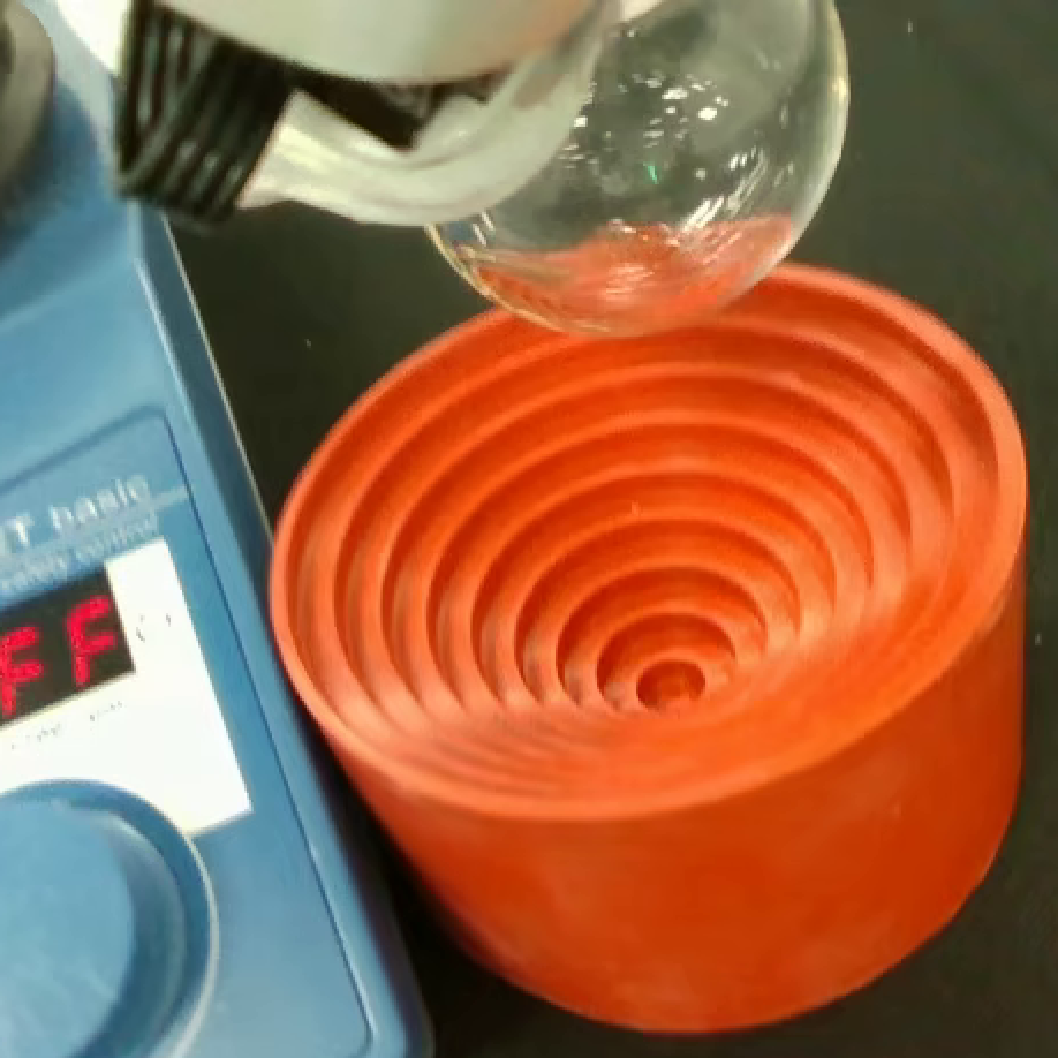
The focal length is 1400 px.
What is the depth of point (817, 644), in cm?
17.4
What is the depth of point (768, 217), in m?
0.153
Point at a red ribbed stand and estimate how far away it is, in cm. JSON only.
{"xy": [651, 616], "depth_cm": 20.2}
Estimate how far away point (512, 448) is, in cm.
20.4
